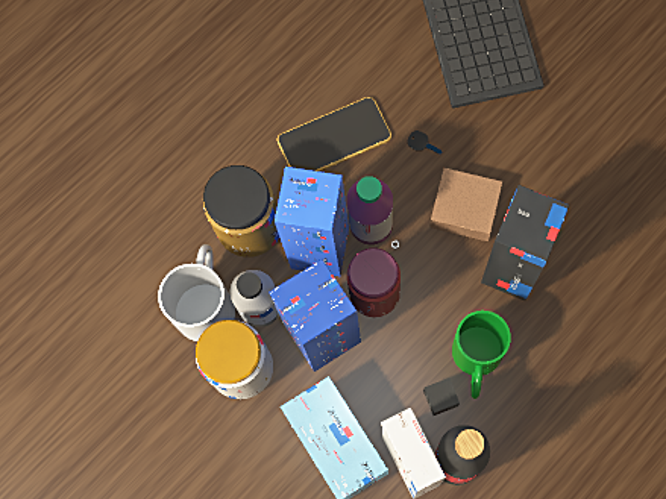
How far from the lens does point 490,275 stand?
1348 millimetres

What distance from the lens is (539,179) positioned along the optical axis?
1.44 metres

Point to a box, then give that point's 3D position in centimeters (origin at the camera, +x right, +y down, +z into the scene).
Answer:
(334, 440), at (0.2, 23.1, 128.5)

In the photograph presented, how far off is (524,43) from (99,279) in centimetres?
65.9

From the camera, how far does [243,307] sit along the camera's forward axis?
1.32 m

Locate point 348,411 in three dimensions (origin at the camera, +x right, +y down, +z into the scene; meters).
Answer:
(0.019, 0.197, 1.294)

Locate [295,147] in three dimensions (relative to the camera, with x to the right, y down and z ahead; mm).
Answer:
(-50, -137, 1458)

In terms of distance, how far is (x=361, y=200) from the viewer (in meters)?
1.31

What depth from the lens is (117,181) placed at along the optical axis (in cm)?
146.7

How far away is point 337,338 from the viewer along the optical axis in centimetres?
128.2

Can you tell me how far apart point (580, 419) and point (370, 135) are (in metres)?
0.47

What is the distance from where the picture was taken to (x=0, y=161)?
148.3cm

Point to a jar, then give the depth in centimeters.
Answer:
(373, 282), 129.2 centimeters

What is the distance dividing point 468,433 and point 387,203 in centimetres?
33.0

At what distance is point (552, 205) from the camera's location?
1.22 metres
